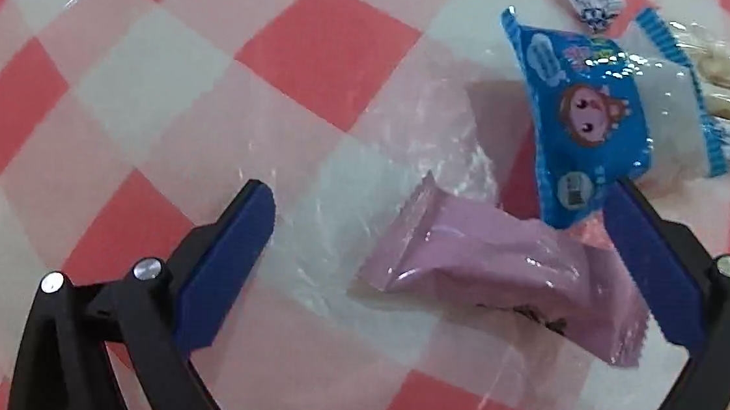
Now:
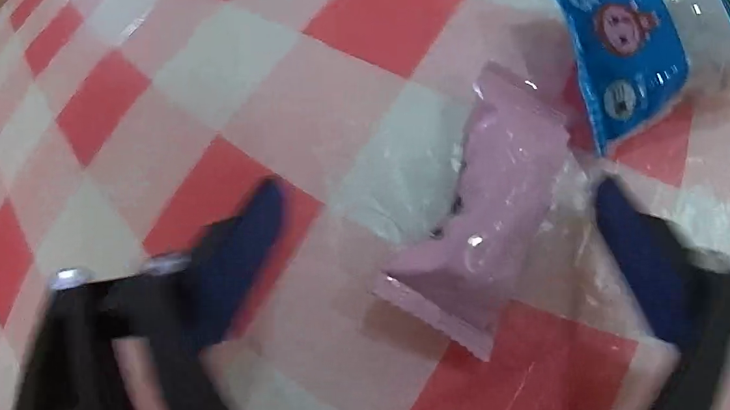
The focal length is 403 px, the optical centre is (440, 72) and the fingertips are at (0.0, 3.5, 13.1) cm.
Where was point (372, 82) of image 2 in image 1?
[306, 130]
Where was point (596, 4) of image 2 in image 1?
[564, 81]
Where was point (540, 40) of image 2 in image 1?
[493, 104]
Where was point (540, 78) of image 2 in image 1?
[489, 151]
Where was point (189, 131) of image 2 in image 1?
[106, 155]
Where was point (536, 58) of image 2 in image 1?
[488, 128]
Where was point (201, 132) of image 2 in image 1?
[119, 159]
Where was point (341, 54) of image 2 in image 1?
[275, 90]
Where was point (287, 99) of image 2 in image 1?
[212, 137]
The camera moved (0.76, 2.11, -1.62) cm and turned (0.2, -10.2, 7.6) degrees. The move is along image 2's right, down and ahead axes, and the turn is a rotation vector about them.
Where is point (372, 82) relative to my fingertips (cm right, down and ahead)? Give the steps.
Match in image 1: (306, 130)
Lens distortion: small
With the camera's turn undone = (306, 130) rotated by (-0.2, 10.2, -7.6) degrees = (390, 141)
Parallax in y = 141 - 82 = 59 px
Pixels from centre = 141 - 72 = 69 px
Depth = (focal length * move down - pixels from centre * move ahead) / parallax = (403 * 2.11 - 69 * (-1.62)) / 59 = (850.33 - (-111.78)) / 59 = 962.11 / 59 = 16.3 cm
Right of the camera = (x - centre x) * depth / focal length = (372 - 440) * 16.3 / 403 = -2.8 cm
Down from the camera = (y - centre y) * depth / focal length = (82 - 72) * 16.3 / 403 = 0.4 cm
Offset = (right, down, depth) - fingertips = (-2.8, 0.4, 16.3) - (0.0, 3.5, 13.1) = (-2.8, -3.1, 3.2) cm
Between the fingers? no
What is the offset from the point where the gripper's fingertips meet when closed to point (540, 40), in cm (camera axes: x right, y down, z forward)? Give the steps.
Match in image 1: (493, 104)
Lens distortion: small
With the camera's turn undone = (493, 104) rotated by (-0.2, 10.2, -7.6) degrees = (572, 94)
Parallax in y = 94 - 40 = 54 px
Pixels from centre = 94 - 72 = 22 px
Depth = (focal length * move down - pixels from centre * move ahead) / parallax = (403 * 2.11 - 22 * (-1.62)) / 54 = (850.33 - (-35.64)) / 54 = 885.97 / 54 = 16.4 cm
Right of the camera = (x - centre x) * depth / focal length = (540 - 440) * 16.4 / 403 = 4.1 cm
Down from the camera = (y - centre y) * depth / focal length = (40 - 72) * 16.4 / 403 = -1.3 cm
Offset = (right, down, depth) - fingertips = (4.1, -1.3, 16.4) - (0.0, 3.5, 13.1) = (4.1, -4.8, 3.3) cm
Between the fingers? no
